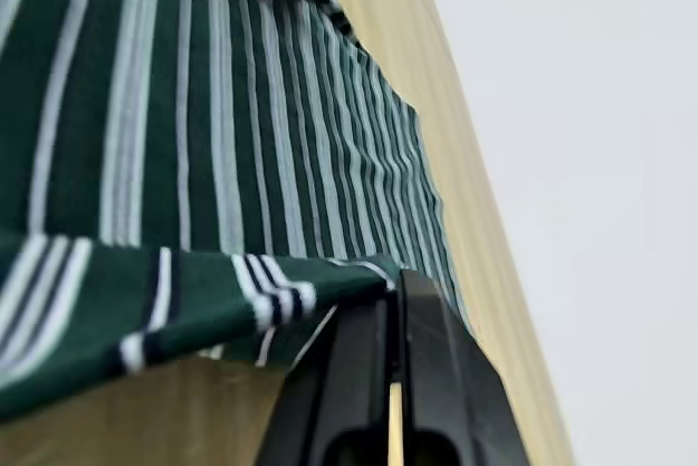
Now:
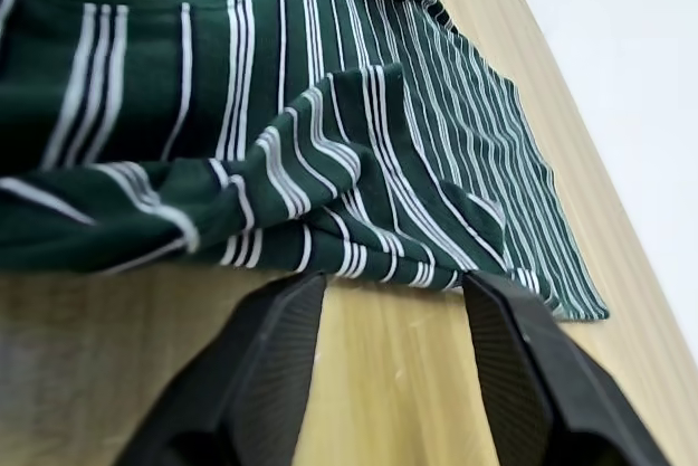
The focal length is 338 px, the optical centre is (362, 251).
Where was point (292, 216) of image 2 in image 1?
moved
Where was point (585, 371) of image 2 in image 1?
on the gripper
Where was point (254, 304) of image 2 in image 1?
on the gripper
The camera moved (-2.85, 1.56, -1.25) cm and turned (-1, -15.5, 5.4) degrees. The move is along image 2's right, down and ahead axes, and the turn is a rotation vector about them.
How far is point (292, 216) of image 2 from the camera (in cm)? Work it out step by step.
Same point in image 1: it moved, so can't triangulate
Depth by eye: about 11.6 cm
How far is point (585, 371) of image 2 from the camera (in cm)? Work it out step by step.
Same point in image 1: it moves with the camera, so can't triangulate
Depth by eye: about 6.0 cm
